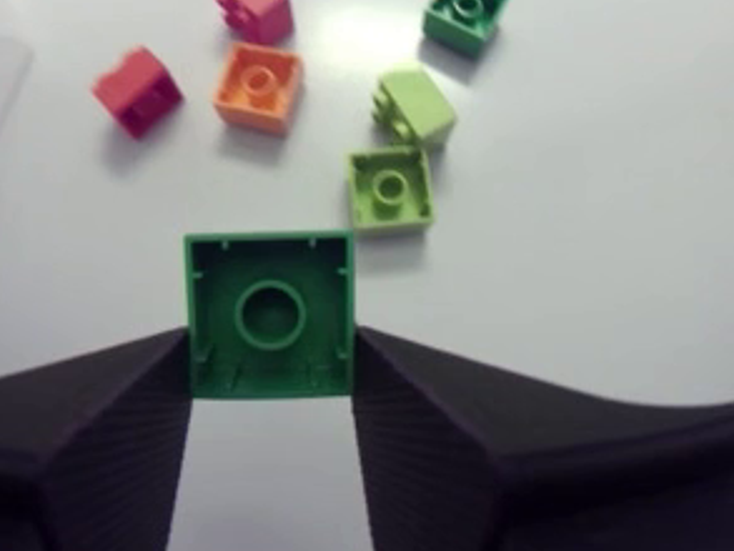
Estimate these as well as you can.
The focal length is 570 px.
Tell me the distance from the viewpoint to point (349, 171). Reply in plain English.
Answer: About 22.6cm from the camera.
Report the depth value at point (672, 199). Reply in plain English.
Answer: The depth is 24.9cm.
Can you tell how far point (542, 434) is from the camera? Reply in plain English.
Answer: Approximately 5.3cm.
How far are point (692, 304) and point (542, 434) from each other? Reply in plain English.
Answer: Approximately 23.5cm.
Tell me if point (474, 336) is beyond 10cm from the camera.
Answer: Yes.
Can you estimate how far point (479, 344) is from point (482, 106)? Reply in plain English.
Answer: Best guess: 10.8cm.
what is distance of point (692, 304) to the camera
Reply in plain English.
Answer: 24.2cm.
